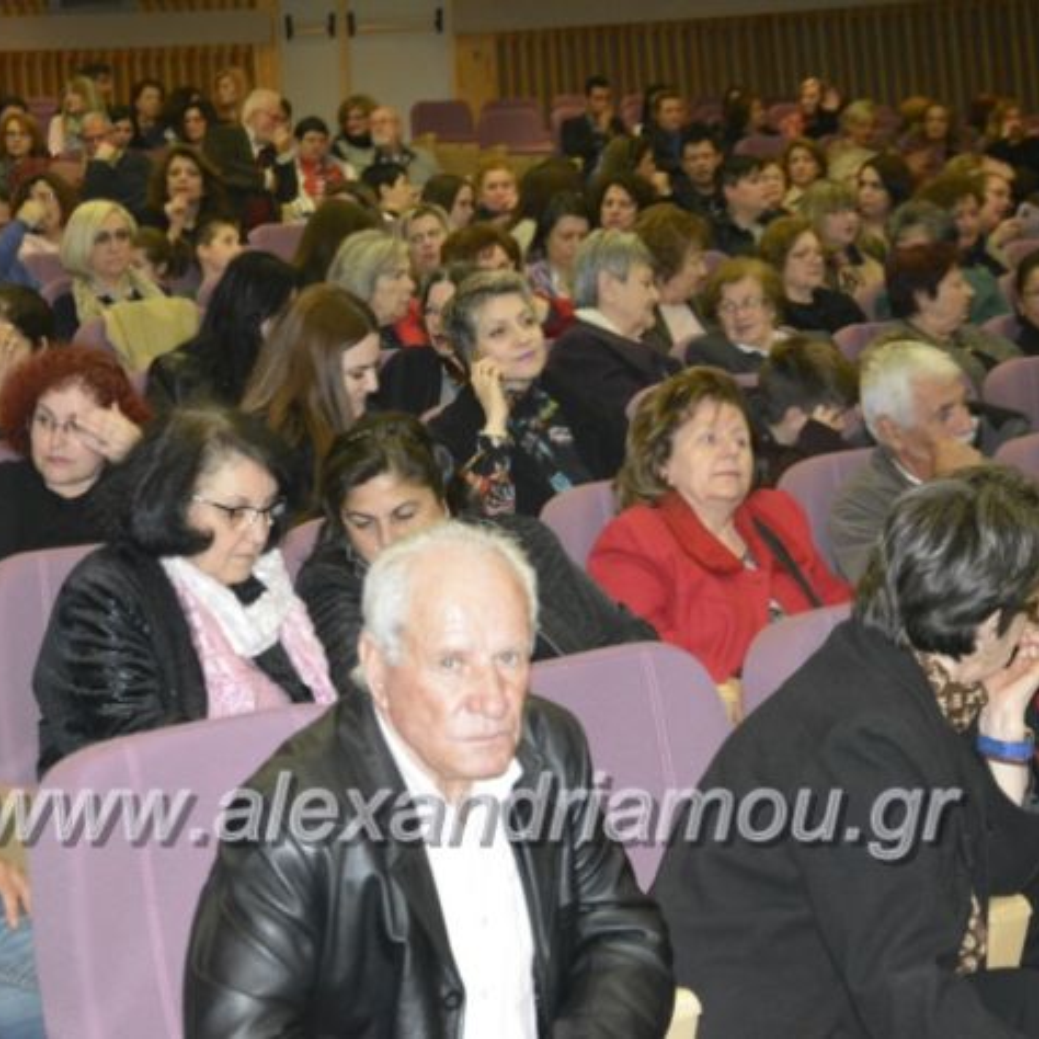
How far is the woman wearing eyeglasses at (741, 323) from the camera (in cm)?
615.2
